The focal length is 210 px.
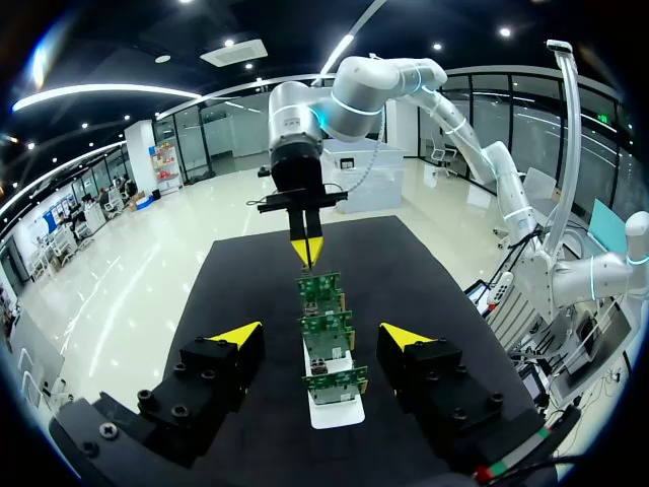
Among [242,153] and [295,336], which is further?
[242,153]

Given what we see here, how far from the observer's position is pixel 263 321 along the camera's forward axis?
16.50 inches

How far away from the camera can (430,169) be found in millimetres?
4642

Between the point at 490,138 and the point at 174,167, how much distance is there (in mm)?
7669

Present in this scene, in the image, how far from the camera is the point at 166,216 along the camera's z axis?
3.320m

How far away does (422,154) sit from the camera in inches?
205.80

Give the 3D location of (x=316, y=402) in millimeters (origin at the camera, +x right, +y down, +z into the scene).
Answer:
(-13, 208, 231)

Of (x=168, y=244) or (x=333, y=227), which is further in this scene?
(x=168, y=244)

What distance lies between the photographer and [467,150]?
1.826 feet

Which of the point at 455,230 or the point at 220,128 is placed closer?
the point at 455,230

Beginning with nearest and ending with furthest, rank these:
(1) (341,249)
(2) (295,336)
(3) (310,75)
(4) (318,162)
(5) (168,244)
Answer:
(4) (318,162)
(2) (295,336)
(1) (341,249)
(5) (168,244)
(3) (310,75)

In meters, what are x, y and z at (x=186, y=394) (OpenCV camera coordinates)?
(-0.042, 0.044, 0.042)

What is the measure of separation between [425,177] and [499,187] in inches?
160.27

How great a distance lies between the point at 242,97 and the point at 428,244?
5601 millimetres

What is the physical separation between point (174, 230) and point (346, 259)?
3.244 metres

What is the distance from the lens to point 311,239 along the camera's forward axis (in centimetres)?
30.1

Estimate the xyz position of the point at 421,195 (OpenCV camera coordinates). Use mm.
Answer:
(1559, -847, 3202)

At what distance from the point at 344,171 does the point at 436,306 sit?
213.1cm

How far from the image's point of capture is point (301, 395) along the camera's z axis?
0.930 ft

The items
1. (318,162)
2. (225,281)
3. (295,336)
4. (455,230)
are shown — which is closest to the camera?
(318,162)

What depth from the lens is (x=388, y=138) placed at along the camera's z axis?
5.084 metres

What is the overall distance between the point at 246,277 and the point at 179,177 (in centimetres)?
598.3

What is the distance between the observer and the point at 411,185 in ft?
11.850
